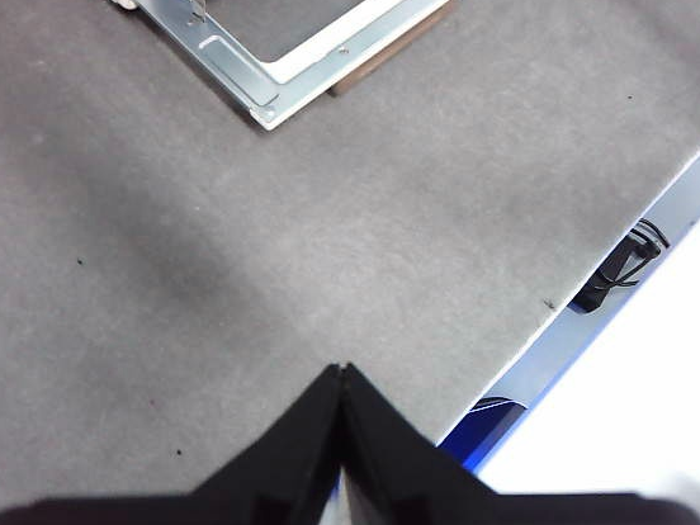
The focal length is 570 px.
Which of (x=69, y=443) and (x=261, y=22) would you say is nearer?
(x=69, y=443)

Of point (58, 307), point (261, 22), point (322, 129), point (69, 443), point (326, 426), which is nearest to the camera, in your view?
point (326, 426)

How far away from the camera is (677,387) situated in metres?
0.400

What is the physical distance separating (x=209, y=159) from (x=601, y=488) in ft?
1.154

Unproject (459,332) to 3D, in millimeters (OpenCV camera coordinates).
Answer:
(76, 49, 401)

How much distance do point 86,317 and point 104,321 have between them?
0.012 m

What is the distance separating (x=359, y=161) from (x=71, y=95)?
22.6 centimetres

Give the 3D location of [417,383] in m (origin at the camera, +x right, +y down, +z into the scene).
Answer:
(0.045, 0.081, 0.385)

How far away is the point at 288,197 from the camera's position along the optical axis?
16.82 inches

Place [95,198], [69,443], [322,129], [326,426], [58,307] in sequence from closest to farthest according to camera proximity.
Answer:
[326,426], [69,443], [58,307], [95,198], [322,129]

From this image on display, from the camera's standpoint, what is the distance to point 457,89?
0.479 m

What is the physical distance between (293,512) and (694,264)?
45.1cm

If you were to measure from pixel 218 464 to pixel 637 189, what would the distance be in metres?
0.372

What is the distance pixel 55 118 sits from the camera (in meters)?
0.432

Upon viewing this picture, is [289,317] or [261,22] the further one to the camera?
[261,22]

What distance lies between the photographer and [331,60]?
42.1 cm

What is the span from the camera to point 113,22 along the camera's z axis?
469 mm

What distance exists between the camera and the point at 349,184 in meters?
0.437

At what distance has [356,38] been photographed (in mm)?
430

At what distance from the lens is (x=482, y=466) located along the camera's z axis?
370mm

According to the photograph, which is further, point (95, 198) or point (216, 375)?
point (95, 198)

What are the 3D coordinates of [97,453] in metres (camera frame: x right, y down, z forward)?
(-0.154, 0.117, 0.350)

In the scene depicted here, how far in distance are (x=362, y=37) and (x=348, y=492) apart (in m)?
0.381
